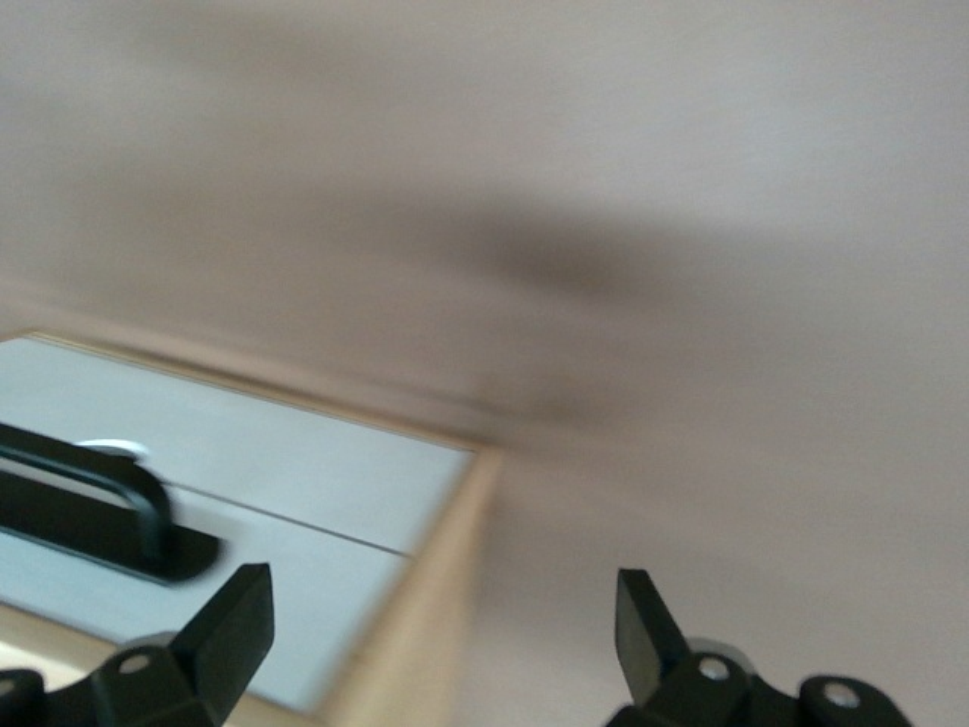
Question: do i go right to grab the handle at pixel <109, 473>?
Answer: No.

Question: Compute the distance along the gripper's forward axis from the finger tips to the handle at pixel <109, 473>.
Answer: 5.3 centimeters.

